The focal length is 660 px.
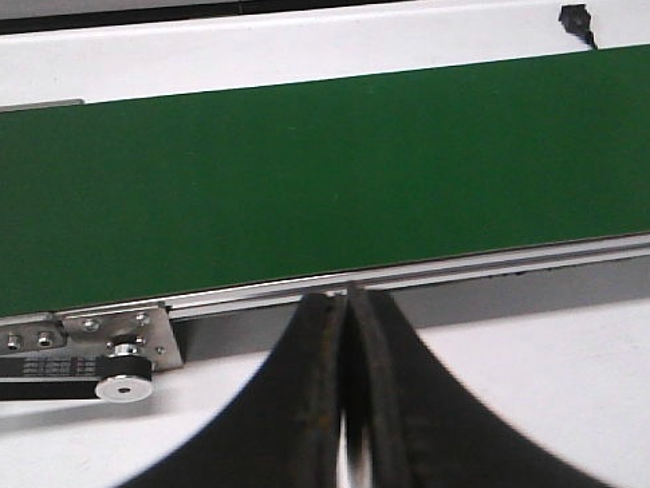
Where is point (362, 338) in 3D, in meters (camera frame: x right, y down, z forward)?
(0.006, 0.014, 0.102)

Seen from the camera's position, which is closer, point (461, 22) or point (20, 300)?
point (20, 300)

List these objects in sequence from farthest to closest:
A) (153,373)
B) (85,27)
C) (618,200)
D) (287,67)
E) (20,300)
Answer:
(85,27)
(287,67)
(153,373)
(618,200)
(20,300)

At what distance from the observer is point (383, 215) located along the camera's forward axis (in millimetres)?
359

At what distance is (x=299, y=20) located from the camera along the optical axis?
0.575 meters

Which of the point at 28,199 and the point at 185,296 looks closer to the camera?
the point at 185,296

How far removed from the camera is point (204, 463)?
0.226ft

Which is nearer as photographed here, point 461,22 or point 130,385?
point 130,385

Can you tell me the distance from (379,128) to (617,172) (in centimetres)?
13.9

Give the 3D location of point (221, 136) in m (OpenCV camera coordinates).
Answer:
(-0.063, -0.065, 0.396)

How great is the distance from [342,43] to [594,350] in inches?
12.64

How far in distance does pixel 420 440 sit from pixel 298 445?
1.3 cm

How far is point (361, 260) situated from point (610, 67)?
0.224m

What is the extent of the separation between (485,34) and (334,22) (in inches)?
5.27

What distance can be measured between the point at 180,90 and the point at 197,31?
7.8 centimetres

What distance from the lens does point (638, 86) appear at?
0.412 m

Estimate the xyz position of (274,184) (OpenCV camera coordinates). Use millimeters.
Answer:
(-29, -34, 374)

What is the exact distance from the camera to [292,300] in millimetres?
350

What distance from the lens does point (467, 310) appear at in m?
0.404

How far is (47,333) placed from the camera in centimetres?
33.2

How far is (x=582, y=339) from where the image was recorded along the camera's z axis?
1.281 ft

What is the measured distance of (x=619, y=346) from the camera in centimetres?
38.7

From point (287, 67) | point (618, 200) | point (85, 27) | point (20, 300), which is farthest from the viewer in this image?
point (85, 27)
